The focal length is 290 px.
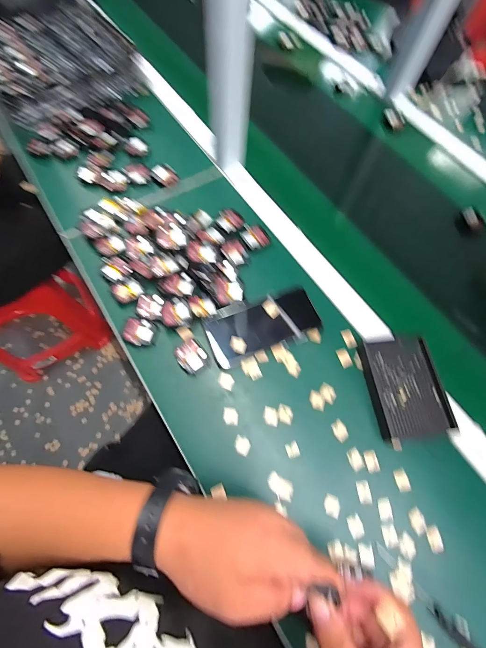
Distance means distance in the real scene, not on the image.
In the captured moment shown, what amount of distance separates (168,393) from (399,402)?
0.31 meters

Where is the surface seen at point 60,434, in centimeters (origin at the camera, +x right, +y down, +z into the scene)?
(-63.3, 38.3, 102.3)

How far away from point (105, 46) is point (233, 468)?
0.84m

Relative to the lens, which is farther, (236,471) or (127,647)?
(236,471)

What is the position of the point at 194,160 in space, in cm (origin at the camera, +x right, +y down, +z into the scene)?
(-9.3, -31.3, 56.2)

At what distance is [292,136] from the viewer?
1296 millimetres

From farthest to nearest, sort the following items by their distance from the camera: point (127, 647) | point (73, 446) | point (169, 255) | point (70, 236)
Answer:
1. point (73, 446)
2. point (70, 236)
3. point (169, 255)
4. point (127, 647)

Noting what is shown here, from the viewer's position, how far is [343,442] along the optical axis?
0.38m

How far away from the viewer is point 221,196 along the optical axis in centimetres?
55.8

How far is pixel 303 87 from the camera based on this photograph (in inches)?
48.95

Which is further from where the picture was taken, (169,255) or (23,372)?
(23,372)

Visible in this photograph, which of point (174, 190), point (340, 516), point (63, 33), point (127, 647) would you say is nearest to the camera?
point (127, 647)

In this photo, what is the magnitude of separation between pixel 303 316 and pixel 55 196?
47.1 cm

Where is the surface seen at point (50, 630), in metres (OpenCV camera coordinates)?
(-0.111, 0.176, 0.169)

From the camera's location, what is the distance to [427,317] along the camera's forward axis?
0.68m

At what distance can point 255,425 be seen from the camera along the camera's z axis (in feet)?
1.26

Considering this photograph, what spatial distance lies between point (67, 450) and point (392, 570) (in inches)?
40.49

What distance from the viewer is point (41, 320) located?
1.15m

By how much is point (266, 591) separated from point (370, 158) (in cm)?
92.6

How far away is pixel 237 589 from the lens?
0.694 feet

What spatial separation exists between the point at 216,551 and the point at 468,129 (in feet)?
3.02

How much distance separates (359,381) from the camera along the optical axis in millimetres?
410

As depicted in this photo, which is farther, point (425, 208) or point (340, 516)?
point (425, 208)
